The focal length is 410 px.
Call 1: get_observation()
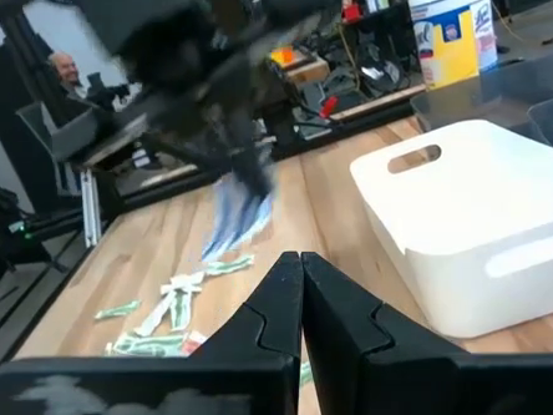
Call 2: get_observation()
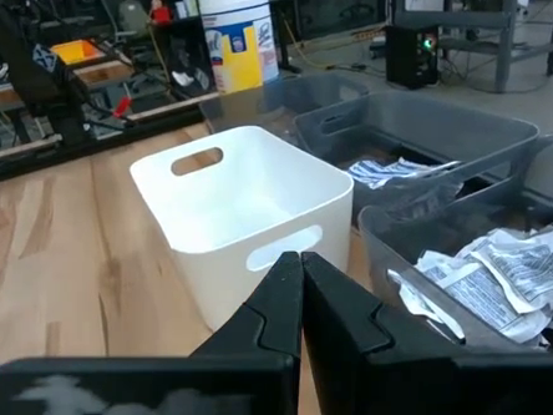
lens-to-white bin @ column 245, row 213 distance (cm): 42
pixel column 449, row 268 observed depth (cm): 24
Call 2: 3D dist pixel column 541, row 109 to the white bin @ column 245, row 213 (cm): 326
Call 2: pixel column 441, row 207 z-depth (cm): 30
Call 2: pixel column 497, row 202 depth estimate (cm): 32
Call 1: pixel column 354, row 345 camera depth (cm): 6
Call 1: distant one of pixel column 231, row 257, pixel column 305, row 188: pixel column 305, row 188
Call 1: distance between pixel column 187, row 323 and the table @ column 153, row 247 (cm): 22
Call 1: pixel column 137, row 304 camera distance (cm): 47
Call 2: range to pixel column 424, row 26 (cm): 337
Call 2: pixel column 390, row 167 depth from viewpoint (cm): 42
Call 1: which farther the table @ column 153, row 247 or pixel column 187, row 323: table @ column 153, row 247
